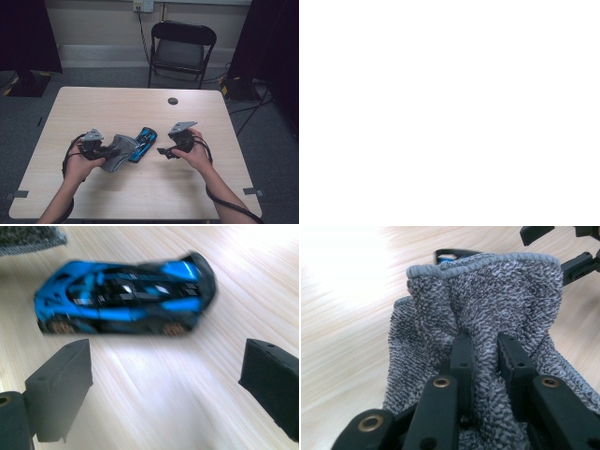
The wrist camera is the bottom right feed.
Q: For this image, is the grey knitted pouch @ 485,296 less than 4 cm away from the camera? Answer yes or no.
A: No
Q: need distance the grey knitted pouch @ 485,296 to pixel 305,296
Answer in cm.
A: 20.2 cm
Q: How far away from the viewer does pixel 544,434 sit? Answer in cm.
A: 6.3 cm
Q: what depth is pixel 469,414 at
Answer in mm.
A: 77 mm
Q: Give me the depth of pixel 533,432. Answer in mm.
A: 67 mm
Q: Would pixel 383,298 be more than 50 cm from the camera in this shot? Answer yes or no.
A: No
